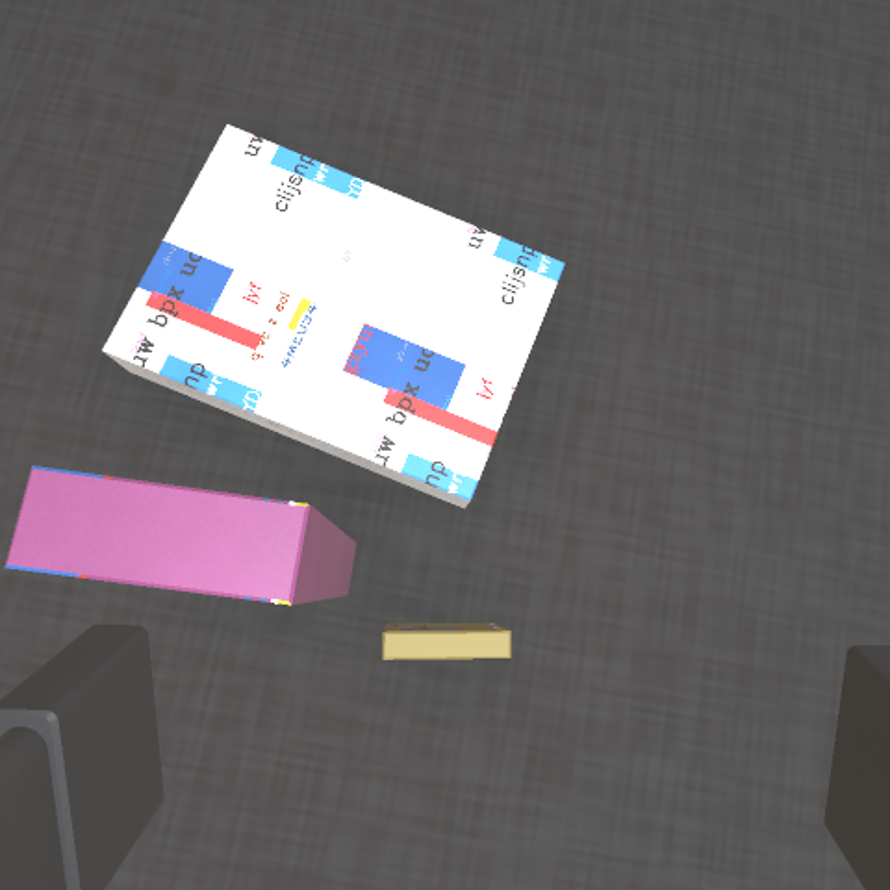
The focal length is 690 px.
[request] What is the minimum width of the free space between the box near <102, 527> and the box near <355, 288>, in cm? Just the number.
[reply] 3.2
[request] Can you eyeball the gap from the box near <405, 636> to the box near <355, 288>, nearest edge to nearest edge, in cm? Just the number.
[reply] 4.9
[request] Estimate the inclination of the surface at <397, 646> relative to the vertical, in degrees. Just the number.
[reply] 90
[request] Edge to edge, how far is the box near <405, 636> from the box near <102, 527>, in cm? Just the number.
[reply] 2.1
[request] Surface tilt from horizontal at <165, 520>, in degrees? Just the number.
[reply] 0
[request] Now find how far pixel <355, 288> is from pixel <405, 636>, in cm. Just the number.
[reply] 14.5
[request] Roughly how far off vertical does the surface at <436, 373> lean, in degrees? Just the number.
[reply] 90
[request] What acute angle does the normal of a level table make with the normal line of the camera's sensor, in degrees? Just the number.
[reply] 12
